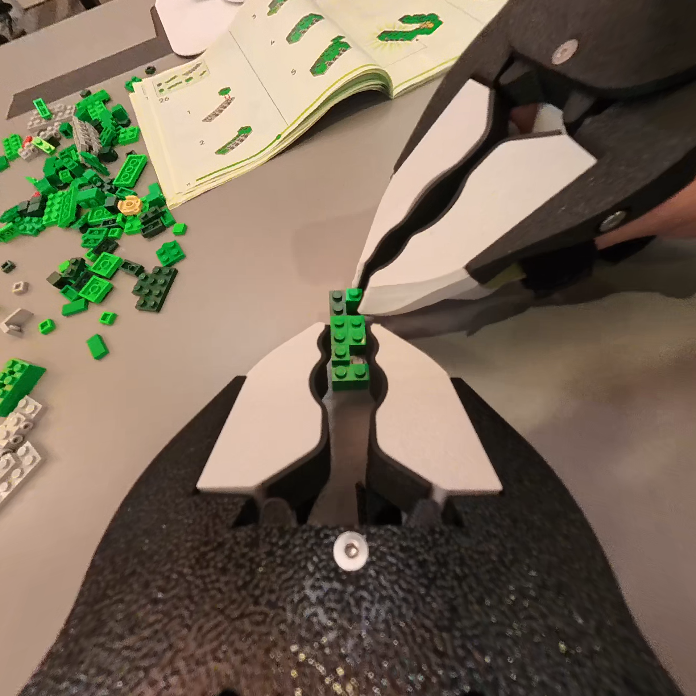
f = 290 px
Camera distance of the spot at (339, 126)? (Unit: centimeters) Approximately 22.5cm
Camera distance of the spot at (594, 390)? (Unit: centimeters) Approximately 13.4cm
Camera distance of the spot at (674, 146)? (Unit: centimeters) Approximately 6.6cm
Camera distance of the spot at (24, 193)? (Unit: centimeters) Approximately 25.2cm
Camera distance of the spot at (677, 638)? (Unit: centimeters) Approximately 10.2cm
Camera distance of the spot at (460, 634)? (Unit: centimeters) Approximately 4.1cm
